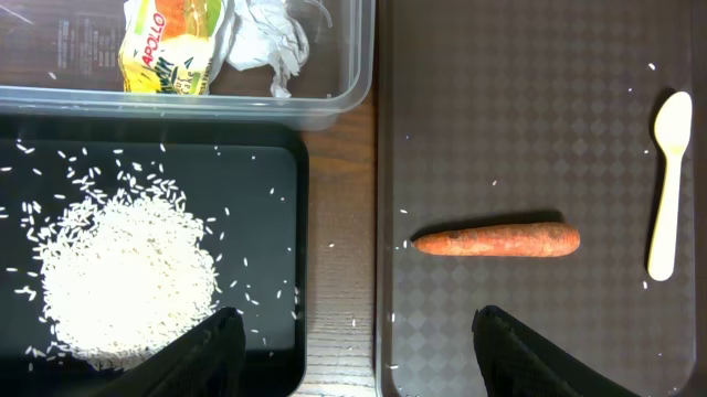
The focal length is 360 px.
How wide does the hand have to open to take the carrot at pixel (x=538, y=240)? 2.3 cm
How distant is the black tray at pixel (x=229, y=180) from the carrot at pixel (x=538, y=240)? 23.8 cm
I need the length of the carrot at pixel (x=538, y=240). 12.5 cm
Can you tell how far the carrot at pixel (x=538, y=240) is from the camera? 27.1 cm
